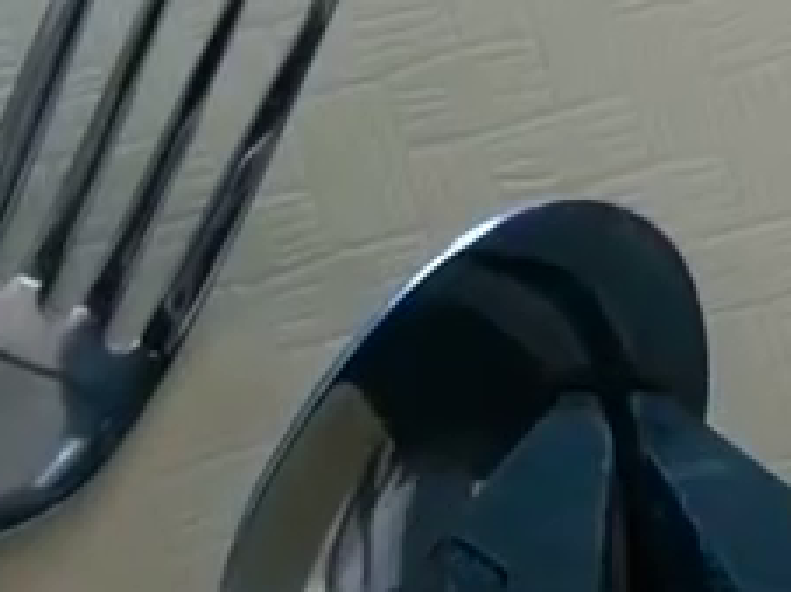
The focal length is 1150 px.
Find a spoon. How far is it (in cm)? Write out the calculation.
Location: (547, 310)
Edges: (229, 555), (680, 260)
Size in the image = sqrt((680 - 229)^2 + (555 - 260)^2) = 539 px
Physical size: about 5.7 cm
Distance = focal length * physical size / size in the image = 1150 * 5.7 / 539 = 12.2 cm
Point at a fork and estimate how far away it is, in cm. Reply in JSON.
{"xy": [12, 394], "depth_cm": 11.9}
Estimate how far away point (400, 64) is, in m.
0.127
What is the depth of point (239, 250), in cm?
12.3
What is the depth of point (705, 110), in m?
0.131
